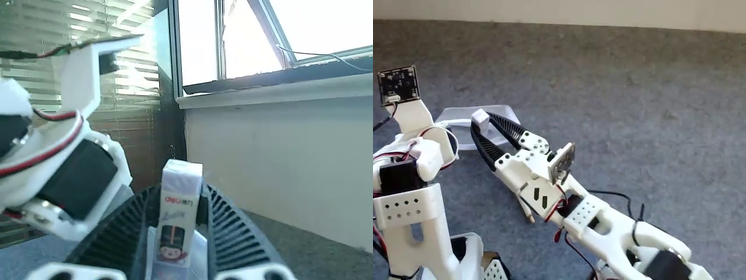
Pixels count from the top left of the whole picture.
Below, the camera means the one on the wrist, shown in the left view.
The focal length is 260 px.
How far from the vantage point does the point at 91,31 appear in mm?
650

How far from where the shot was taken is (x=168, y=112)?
2.520ft

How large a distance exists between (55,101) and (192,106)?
0.325 m

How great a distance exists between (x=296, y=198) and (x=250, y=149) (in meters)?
0.138

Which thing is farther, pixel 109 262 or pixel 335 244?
pixel 335 244

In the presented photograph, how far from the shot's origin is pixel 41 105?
1.932ft

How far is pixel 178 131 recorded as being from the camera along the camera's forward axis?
768 mm

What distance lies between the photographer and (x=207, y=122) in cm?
68.7

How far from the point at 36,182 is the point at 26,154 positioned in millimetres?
18

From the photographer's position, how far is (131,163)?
0.714 m

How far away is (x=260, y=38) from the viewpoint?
3.230ft

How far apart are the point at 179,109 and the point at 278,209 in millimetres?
382

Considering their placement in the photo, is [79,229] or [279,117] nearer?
[79,229]

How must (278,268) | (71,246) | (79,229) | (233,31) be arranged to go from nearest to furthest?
(278,268) → (79,229) → (71,246) → (233,31)

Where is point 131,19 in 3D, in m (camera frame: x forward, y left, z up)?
(0.713, 0.166, 0.326)

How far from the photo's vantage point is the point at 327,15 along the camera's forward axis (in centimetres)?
83.2

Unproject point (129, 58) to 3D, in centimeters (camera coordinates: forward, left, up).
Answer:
(70.9, 17.3, 22.1)
